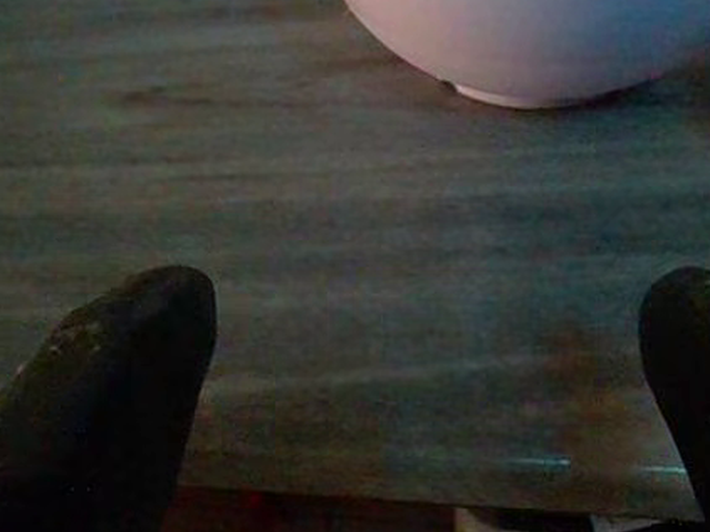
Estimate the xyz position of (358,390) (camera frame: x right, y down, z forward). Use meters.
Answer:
(0.001, 0.025, 0.140)

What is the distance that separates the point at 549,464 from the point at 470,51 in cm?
10.4

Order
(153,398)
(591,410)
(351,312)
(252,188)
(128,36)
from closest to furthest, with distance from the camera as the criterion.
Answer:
(153,398) → (591,410) → (351,312) → (252,188) → (128,36)

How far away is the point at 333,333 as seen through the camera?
5.90 inches

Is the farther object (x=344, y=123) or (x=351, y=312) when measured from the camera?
(x=344, y=123)

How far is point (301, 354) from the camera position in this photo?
14.6cm

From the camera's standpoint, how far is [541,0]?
0.513 feet

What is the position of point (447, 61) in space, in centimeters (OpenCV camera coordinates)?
(2.5, -5.5, 18.2)

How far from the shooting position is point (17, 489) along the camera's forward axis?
5.8cm

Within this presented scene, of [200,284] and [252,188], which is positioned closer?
[200,284]

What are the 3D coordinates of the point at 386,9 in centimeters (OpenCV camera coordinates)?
(0.8, -6.5, 17.3)

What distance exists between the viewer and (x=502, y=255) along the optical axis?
16.3 cm

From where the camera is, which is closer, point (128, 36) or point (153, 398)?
point (153, 398)

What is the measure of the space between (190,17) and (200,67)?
0.133ft

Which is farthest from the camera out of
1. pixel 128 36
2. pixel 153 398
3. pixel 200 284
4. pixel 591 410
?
pixel 128 36

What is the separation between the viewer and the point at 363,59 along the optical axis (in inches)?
9.18

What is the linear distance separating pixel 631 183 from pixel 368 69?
96 mm

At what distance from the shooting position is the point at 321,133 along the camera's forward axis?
20.4 cm

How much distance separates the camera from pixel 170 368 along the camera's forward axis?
3.32 inches

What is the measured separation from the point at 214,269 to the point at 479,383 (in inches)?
2.73

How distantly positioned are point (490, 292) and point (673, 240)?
4.9cm

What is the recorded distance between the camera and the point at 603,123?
0.20m

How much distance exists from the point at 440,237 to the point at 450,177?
0.080 ft
